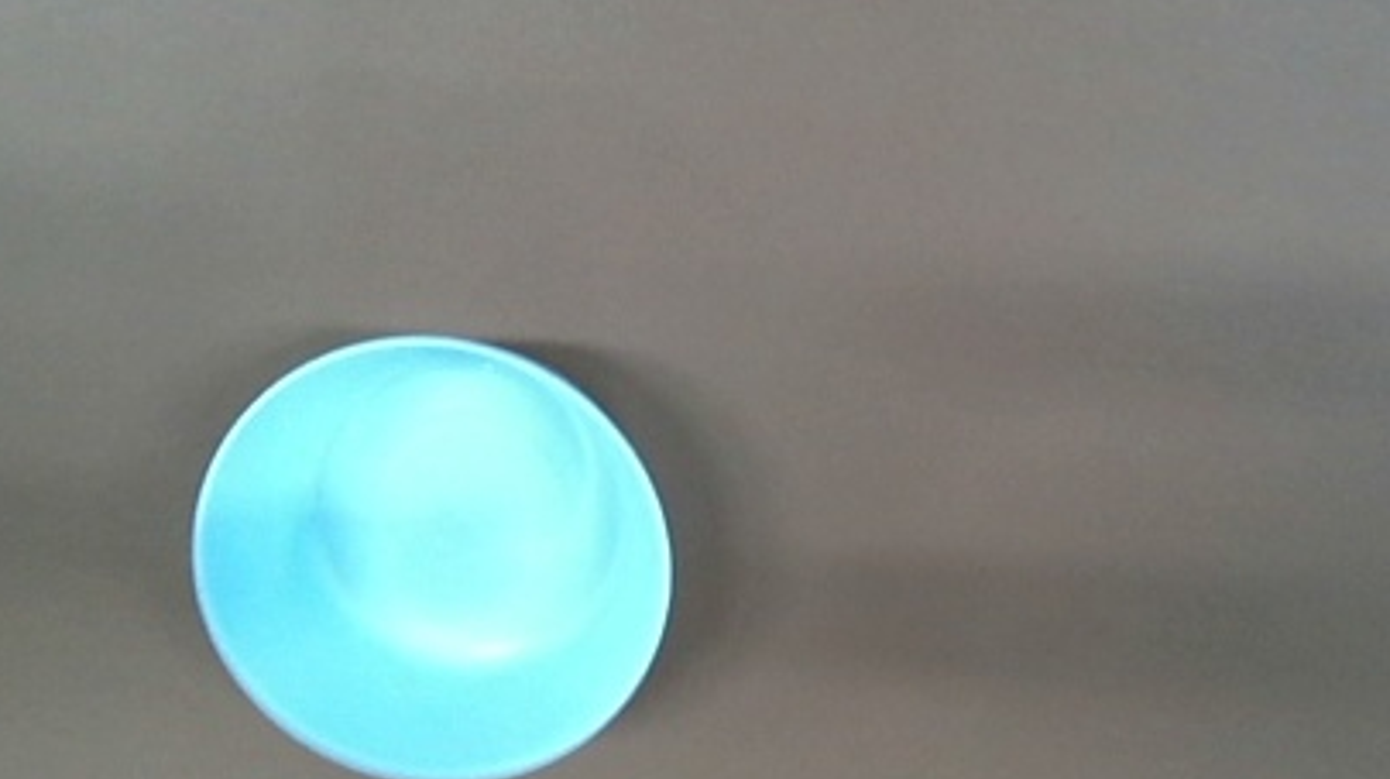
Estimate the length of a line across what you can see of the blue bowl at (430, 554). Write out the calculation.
True size ≈ 12.0 cm
Edges: (193, 561), (670, 561)
Apparent size = 670 - 193 = 477 px
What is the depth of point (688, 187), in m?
0.35
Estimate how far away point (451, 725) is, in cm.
36.2
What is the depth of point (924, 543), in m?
0.38
